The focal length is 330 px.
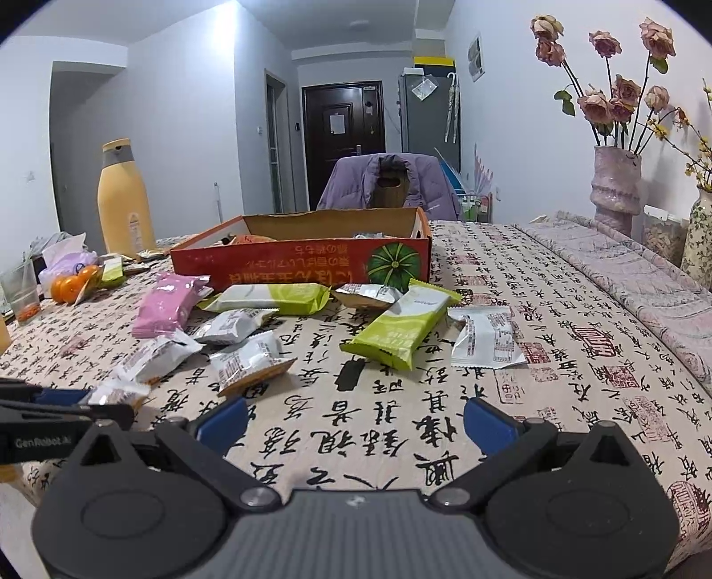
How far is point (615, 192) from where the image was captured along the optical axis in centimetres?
52.3

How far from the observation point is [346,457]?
0.589 feet

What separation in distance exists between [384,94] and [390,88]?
0.426 ft

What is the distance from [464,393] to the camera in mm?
223

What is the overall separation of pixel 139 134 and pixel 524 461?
372.7cm

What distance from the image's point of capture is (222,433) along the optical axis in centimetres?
10.3

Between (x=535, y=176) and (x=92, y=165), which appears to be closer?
(x=535, y=176)

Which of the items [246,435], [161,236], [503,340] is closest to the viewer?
[246,435]

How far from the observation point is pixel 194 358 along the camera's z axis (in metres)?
0.277

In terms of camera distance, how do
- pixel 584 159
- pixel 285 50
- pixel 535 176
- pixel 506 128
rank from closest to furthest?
pixel 584 159, pixel 535 176, pixel 506 128, pixel 285 50

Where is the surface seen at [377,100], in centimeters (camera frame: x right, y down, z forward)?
(28.7, -318.3, 400.0)

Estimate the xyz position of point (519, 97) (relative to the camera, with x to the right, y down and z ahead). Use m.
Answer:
(0.812, -1.117, 1.224)

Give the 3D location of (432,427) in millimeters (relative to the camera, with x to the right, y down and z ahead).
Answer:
(47, 66, 196)

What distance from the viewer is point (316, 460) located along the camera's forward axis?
177mm

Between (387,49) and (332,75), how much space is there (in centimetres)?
89.6

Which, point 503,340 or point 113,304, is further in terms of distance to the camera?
point 113,304

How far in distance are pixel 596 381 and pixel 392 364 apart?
6.74 inches

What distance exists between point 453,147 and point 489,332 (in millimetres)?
3093

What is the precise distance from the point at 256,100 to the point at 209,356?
345.6cm

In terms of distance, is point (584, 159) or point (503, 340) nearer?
point (503, 340)

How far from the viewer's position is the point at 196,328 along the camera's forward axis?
1.083 ft

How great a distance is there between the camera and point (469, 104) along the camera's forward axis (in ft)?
7.232

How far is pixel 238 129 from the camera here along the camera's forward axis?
2.460 meters
